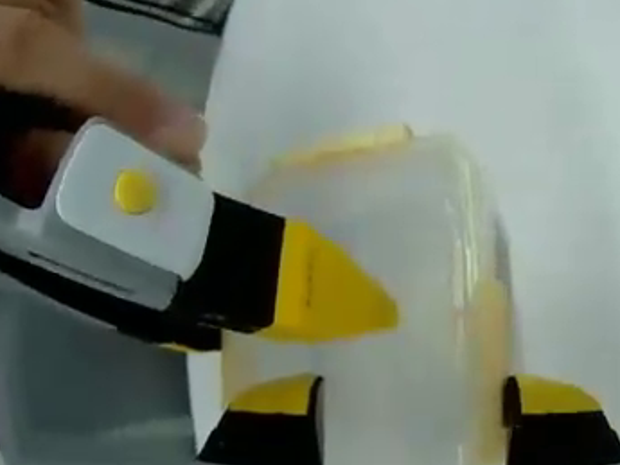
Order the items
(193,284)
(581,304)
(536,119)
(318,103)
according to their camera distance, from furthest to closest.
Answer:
1. (318,103)
2. (536,119)
3. (581,304)
4. (193,284)

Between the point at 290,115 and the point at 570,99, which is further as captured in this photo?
the point at 290,115

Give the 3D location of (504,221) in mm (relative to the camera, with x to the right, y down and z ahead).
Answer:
(97, -4, 174)

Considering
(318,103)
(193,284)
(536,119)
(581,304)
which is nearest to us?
(193,284)

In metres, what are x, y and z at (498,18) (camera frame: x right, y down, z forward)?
(0.115, -0.139, 0.195)

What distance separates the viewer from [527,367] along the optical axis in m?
0.15

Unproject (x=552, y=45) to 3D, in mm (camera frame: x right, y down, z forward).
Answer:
(139, -112, 172)

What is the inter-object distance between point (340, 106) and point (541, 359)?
0.654ft

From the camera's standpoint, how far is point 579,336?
0.14m

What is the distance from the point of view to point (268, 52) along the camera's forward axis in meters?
0.31

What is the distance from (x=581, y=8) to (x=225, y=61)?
0.32 metres

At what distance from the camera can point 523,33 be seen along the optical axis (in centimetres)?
18.4

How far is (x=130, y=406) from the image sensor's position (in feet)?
0.91

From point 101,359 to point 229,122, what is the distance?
0.23 meters

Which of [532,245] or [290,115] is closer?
[532,245]

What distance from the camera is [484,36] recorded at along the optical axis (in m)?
0.20

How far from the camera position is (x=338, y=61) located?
261 millimetres

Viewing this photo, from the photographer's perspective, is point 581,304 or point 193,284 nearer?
point 193,284

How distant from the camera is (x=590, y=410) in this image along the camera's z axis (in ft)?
0.22

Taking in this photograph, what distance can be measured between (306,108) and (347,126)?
4.3 centimetres

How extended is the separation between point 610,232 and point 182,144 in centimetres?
18.2

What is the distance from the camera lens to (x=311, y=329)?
0.267 ft

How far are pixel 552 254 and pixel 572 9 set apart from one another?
0.527ft
